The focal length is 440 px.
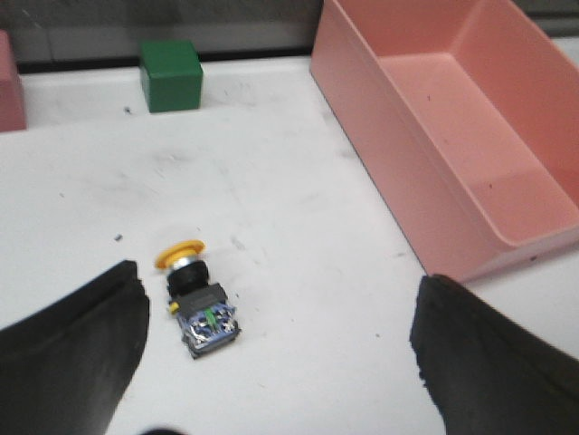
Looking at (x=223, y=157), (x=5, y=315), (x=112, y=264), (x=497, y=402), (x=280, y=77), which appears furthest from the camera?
(x=280, y=77)

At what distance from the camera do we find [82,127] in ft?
1.300

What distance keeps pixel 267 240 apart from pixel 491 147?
0.302 meters

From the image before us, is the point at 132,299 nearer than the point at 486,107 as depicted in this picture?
Yes

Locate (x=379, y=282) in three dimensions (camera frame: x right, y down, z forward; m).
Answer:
(0.076, 0.072, 0.376)

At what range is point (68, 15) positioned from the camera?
38.3 centimetres

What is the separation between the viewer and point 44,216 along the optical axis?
1.120 feet

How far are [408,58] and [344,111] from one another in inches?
6.96

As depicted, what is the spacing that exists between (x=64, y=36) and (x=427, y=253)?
37.4 centimetres

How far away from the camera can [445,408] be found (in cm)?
9.8

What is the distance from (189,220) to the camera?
0.369 m

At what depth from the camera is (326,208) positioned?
40.7 cm

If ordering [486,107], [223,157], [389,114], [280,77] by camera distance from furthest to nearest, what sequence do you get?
[486,107], [280,77], [223,157], [389,114]

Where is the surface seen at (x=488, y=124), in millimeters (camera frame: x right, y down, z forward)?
(238, -88, 538)

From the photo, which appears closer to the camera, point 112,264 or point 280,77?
point 112,264

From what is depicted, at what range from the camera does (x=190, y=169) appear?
398mm

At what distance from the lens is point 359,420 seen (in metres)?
0.311

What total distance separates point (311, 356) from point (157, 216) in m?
0.165

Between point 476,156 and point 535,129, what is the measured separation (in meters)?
0.088

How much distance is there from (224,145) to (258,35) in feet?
0.454

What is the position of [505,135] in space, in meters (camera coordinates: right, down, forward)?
(0.256, -0.074, 0.533)

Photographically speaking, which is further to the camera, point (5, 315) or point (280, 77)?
point (280, 77)

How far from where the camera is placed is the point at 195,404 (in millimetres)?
295
